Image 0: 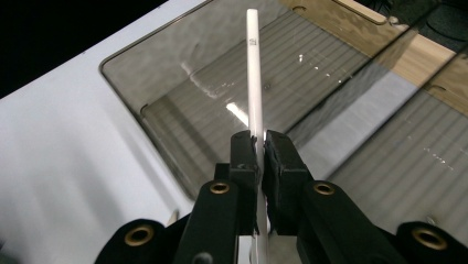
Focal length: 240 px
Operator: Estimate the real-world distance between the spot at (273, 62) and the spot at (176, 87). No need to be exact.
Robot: 12 centimeters
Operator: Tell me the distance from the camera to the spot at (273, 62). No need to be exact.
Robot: 28 centimeters
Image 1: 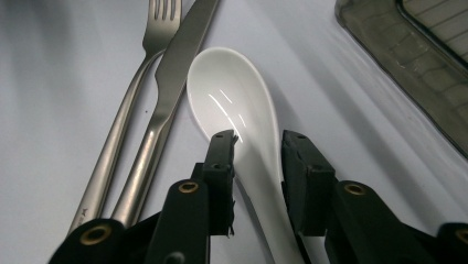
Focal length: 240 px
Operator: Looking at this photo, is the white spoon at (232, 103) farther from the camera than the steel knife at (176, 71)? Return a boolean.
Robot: False
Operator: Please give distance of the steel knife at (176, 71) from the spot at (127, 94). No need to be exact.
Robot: 3 centimeters
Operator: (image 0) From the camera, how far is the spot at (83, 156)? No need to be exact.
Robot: 26 centimeters
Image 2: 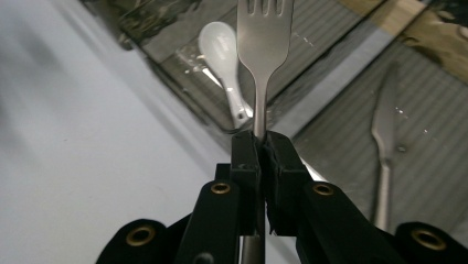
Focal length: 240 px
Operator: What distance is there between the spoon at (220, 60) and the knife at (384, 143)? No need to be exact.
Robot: 19 centimeters
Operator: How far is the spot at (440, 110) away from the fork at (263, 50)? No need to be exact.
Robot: 25 centimeters
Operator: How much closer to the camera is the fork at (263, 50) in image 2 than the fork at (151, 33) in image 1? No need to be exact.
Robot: 5 centimeters
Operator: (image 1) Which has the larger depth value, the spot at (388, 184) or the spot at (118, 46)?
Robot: The spot at (118, 46)
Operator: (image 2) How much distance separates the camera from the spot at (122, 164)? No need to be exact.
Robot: 25 centimeters
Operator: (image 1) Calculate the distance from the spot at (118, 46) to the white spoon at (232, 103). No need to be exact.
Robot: 11 centimeters
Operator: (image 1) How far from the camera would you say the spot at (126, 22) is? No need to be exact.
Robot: 17 centimeters
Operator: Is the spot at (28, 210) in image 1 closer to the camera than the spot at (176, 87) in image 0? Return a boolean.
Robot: True
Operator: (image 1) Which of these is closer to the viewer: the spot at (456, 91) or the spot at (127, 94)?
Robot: The spot at (456, 91)
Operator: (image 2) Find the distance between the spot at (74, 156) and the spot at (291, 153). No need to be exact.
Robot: 26 centimeters
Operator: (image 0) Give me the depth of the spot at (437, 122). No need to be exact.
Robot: 23 centimeters
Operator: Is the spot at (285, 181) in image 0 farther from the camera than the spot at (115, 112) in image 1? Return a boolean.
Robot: False
